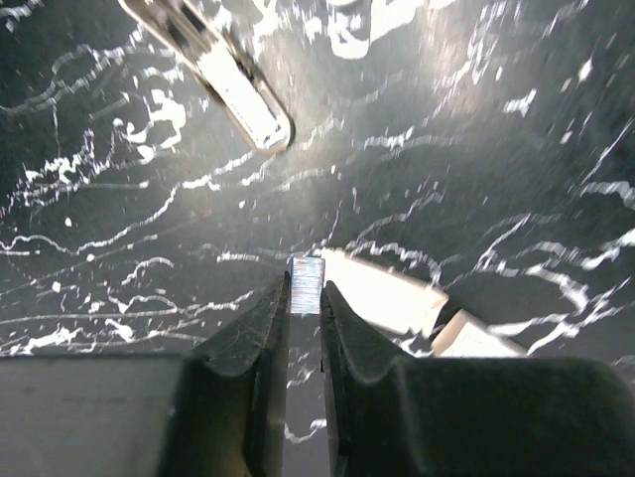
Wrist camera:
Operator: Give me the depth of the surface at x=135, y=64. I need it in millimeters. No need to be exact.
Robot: 223 millimetres or so.
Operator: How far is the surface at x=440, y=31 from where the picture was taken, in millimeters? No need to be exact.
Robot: Estimated at 202 millimetres.
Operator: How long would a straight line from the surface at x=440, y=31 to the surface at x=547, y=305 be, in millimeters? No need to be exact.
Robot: Roughly 169 millimetres in a straight line.
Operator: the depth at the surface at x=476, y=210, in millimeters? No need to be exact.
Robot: Close to 223 millimetres.
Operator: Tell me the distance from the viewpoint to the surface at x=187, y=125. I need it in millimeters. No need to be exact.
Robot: Its depth is about 229 millimetres.
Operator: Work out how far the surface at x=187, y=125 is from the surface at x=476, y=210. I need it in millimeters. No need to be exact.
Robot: Somewhere around 176 millimetres.
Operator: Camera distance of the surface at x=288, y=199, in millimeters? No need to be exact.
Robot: Close to 233 millimetres.
